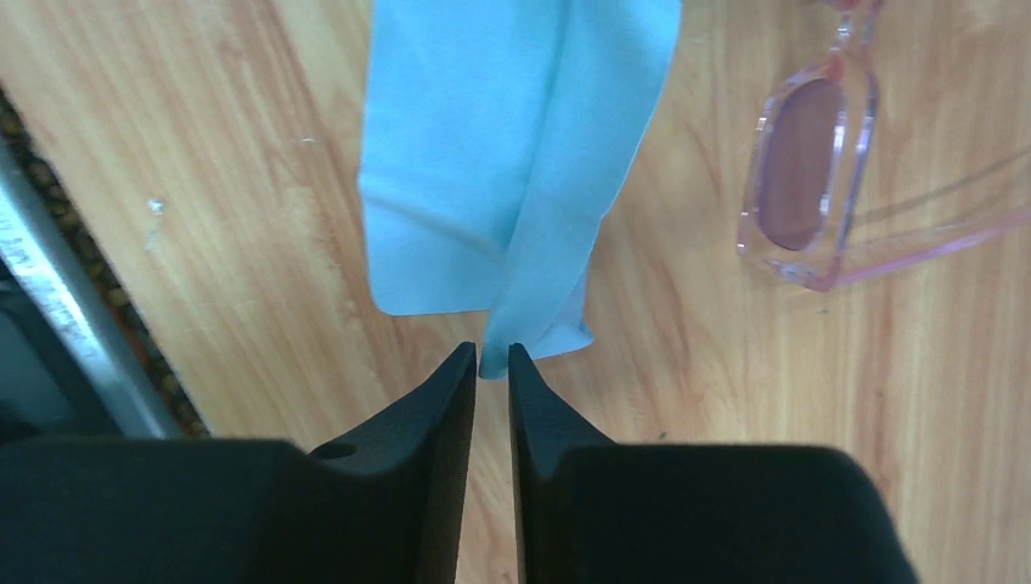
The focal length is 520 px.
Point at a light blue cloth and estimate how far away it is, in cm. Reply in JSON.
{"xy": [513, 91], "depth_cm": 15.5}
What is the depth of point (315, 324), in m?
0.166
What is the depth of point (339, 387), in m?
0.175
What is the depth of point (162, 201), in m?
0.145
